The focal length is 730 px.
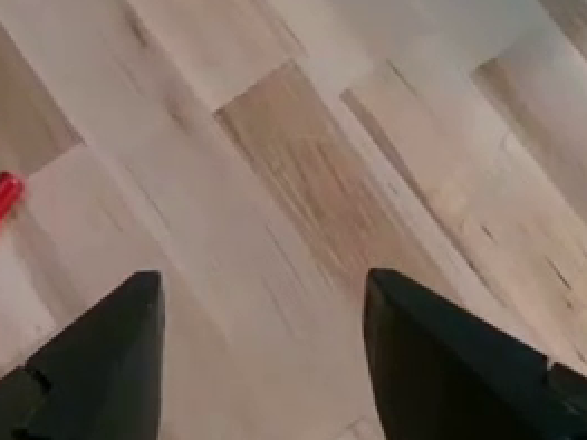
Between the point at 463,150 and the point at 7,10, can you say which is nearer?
the point at 7,10

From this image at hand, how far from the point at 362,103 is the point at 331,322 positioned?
8.4cm

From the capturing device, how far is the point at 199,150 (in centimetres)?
26.8

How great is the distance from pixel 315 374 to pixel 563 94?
147 mm

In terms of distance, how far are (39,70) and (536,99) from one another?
19.4 centimetres

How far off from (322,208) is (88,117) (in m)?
0.094

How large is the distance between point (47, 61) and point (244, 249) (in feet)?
0.334

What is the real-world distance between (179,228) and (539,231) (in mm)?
136

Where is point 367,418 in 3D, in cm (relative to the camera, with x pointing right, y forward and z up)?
(2.5, 26.7, -7.0)

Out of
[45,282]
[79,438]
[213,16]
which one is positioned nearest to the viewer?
[79,438]

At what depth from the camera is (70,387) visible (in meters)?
0.068

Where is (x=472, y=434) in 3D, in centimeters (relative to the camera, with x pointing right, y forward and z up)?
(1.7, 7.6, -2.1)

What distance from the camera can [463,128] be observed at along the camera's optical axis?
0.289 metres

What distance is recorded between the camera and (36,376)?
0.070 metres

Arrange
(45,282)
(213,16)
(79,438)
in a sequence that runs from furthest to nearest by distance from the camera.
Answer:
(213,16), (45,282), (79,438)

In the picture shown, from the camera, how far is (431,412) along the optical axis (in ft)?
0.280

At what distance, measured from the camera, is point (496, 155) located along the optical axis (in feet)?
0.952

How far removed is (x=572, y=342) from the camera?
28.6 cm

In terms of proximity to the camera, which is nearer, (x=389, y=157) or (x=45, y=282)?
(x=45, y=282)

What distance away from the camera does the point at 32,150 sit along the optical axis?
255mm

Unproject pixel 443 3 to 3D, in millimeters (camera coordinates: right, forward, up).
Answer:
(59, 294, 87)

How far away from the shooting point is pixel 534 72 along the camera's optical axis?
29.8cm

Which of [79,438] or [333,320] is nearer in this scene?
[79,438]
